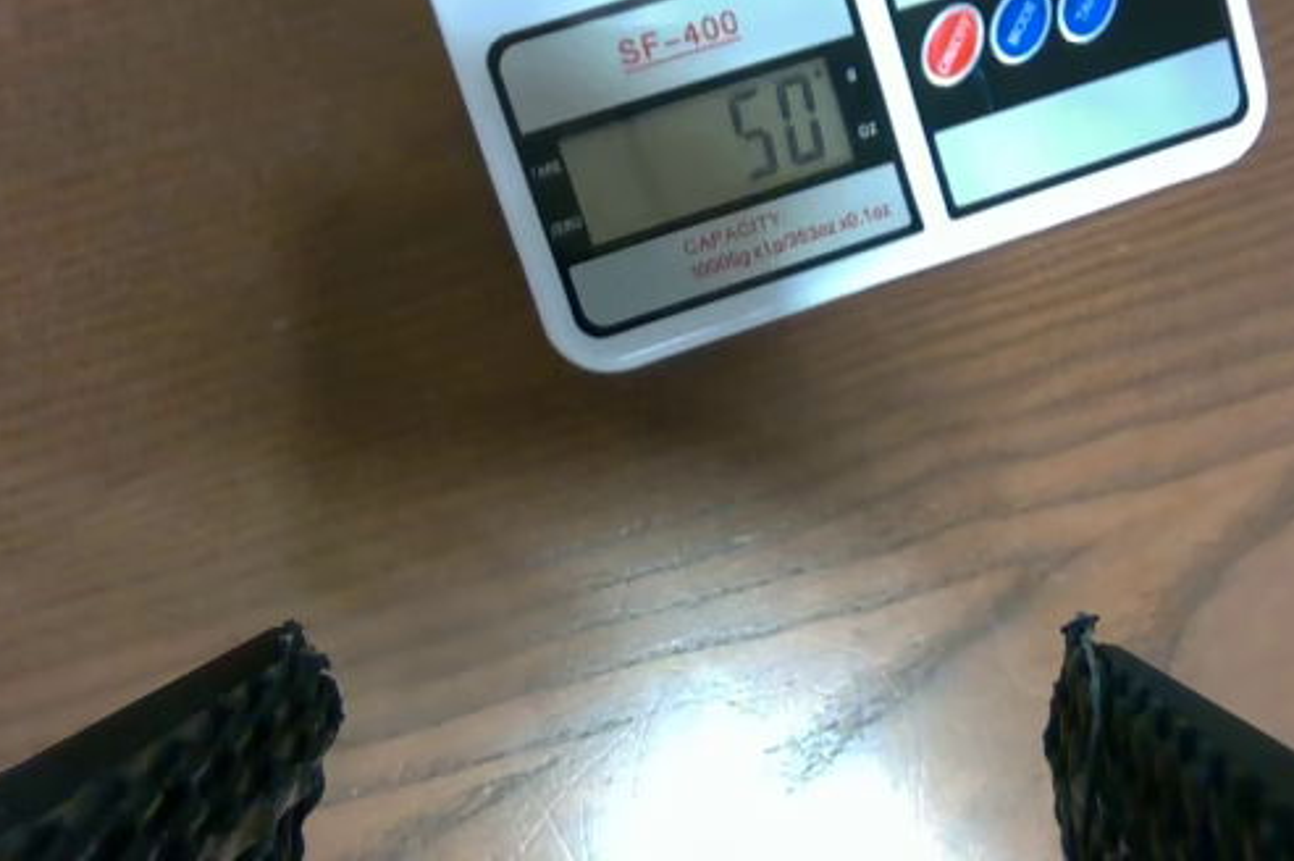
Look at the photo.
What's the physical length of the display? Approximately 5.0 centimeters
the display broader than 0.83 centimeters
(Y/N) Y
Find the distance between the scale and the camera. Approximately 15.5 centimeters
